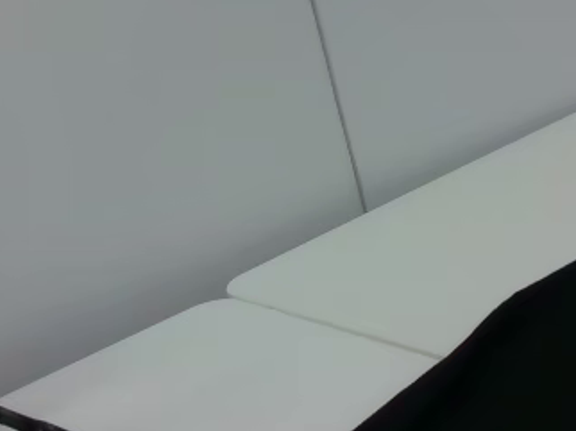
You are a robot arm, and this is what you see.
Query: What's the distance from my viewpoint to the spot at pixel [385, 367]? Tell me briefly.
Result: From the lens, the spot at pixel [385, 367] is about 25.6 inches away.
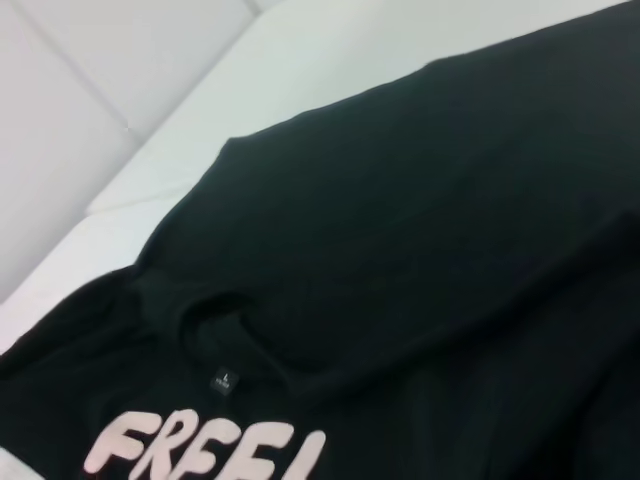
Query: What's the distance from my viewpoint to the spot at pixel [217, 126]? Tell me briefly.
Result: From the lens, the spot at pixel [217, 126] is about 33.4 inches away.
